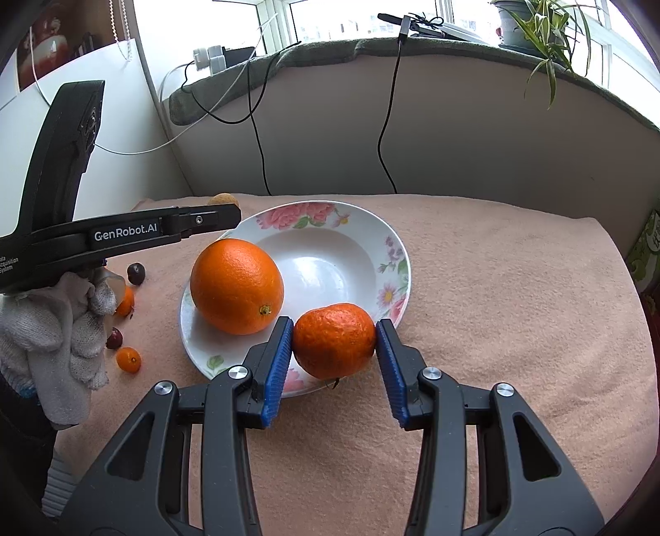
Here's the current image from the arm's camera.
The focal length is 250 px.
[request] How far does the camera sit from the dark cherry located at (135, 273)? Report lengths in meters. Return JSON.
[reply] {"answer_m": 0.244}
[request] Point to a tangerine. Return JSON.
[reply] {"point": [335, 340]}
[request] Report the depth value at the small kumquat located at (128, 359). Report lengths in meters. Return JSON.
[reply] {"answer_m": 0.158}
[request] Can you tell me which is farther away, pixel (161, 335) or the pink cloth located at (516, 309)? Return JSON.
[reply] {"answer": "pixel (161, 335)"}
